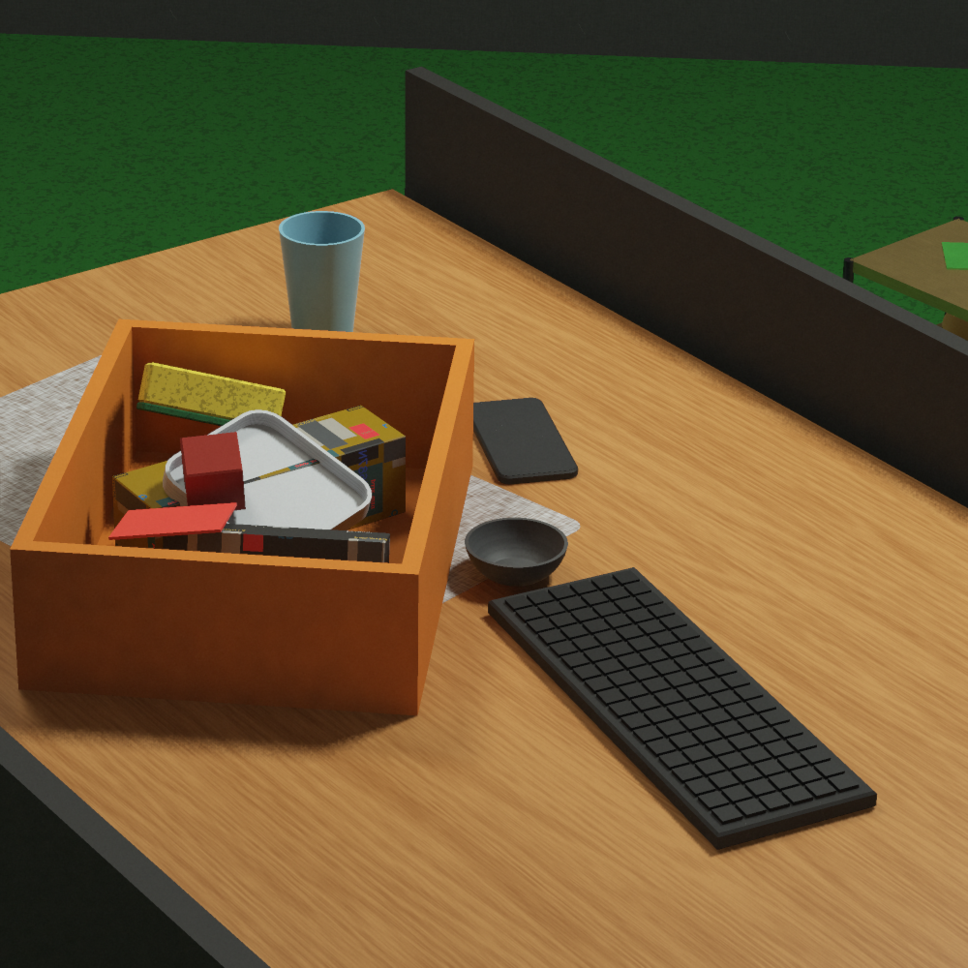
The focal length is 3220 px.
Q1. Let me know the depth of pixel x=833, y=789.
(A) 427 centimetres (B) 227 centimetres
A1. B

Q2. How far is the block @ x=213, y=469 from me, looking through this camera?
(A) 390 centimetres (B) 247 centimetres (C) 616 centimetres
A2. B

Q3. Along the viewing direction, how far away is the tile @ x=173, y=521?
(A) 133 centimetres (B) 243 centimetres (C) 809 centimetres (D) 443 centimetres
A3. B

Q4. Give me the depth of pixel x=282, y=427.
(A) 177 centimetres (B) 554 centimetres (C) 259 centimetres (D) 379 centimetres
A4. C

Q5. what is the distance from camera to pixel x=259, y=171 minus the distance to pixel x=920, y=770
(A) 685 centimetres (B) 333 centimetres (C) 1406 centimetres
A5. B

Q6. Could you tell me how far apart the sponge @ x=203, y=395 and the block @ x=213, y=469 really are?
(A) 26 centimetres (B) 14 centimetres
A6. B

